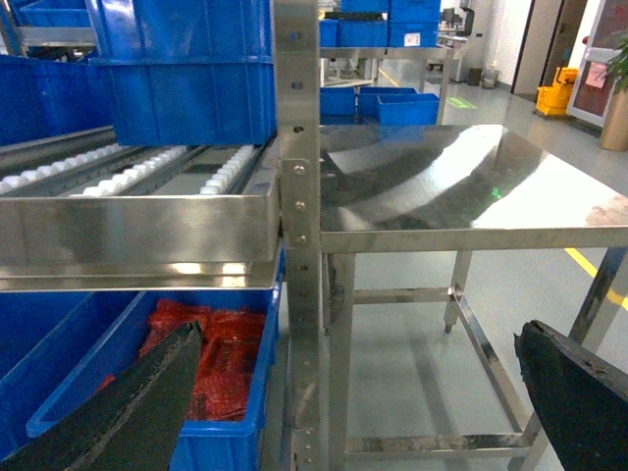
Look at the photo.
Q1. Give me the range from the camera to pixel [254, 192].
A1. about 15in

Q2. Estimate how far from the lens the steel table at [471, 186] is.
A2. about 29in

Q3. Measure how far pixel [608, 417] and pixel [122, 427] are from each other.
A3. about 3in

